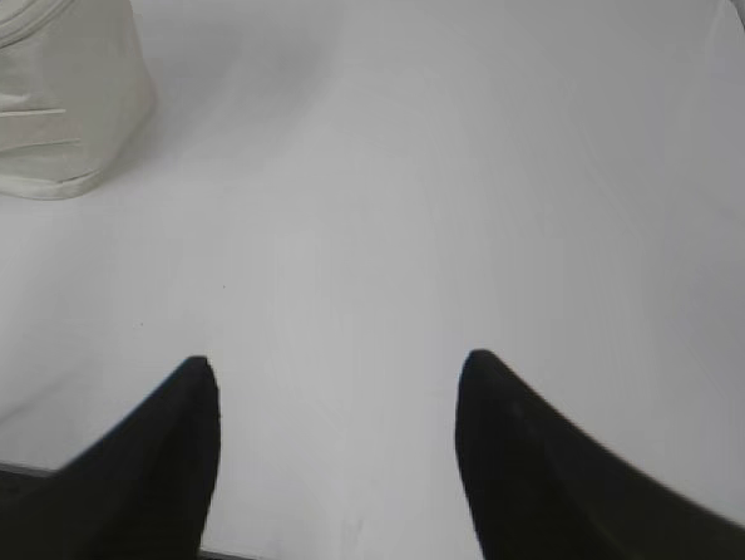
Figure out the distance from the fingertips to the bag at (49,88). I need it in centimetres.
about 29 cm
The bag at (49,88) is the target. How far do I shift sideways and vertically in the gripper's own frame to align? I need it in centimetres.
15 cm left, then 3 cm up
